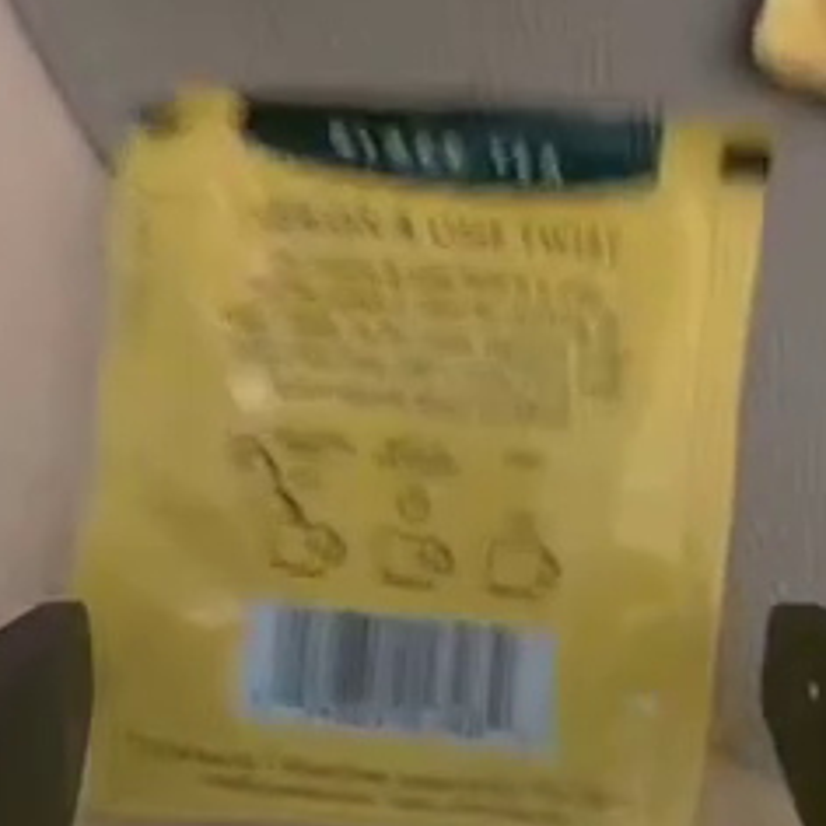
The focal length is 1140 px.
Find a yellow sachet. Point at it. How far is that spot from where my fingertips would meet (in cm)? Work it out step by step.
Where the fingertips would meet: at (443, 652), depth ~ 10.9 cm
Yellow sachet: at (407, 523), depth ~ 11.3 cm
Forward = object depth - fingertip depth = 11.3 - 10.9 = 0.4 cm
Right of the fingertips ~ -0.3 cm
Down from the fingertips ~ -1.2 cm
Straight-line distance = sqrt(forward**2 + right**2 + down**2) = sqrt(0.4**2 + (-0.3)**2 + (-1.2)**2) = 1.3 cm
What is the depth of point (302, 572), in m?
0.113
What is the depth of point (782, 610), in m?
0.107
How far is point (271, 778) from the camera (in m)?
0.113
